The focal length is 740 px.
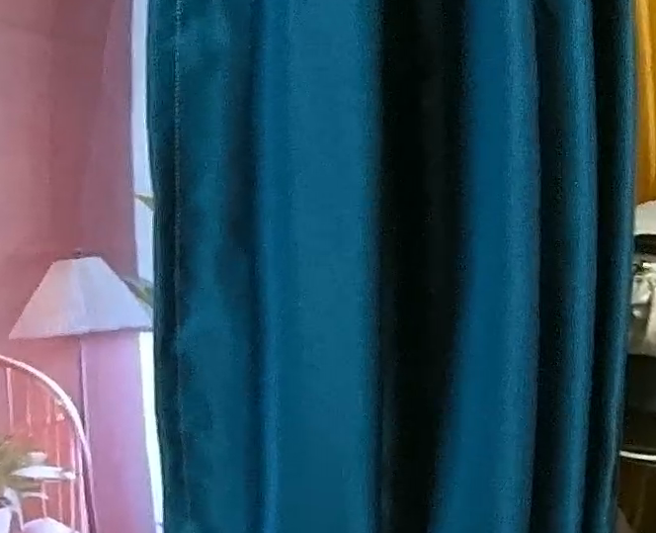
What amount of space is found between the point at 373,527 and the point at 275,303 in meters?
0.254

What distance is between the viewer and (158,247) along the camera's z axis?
0.668 meters

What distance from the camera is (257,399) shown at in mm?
704

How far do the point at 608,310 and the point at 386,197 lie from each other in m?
0.253

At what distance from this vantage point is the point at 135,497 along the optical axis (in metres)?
1.170

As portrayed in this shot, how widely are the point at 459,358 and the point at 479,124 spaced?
0.704ft

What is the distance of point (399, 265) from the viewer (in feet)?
2.229

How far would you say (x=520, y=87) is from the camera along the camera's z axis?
623mm

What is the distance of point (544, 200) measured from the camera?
26.27 inches

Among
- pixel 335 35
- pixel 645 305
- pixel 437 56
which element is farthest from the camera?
pixel 645 305

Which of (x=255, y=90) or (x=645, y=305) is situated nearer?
(x=255, y=90)

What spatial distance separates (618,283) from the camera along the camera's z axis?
2.305 feet

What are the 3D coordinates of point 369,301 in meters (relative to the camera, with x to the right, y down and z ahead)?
(0.036, 0.031, 0.658)

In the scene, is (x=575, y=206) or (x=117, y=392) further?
(x=117, y=392)

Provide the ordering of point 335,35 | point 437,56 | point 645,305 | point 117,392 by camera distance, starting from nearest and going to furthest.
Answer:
point 335,35, point 437,56, point 645,305, point 117,392

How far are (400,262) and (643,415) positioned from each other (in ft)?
1.174

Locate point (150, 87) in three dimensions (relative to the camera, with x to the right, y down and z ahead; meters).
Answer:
(-0.160, -0.166, 0.648)

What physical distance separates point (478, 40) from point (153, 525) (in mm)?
959

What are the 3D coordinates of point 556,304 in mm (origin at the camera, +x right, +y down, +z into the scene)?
(217, 32, 679)

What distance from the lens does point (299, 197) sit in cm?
63.6

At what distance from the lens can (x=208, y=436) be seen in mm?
722

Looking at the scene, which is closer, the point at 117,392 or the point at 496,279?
the point at 496,279

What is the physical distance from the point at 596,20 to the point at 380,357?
1.359ft
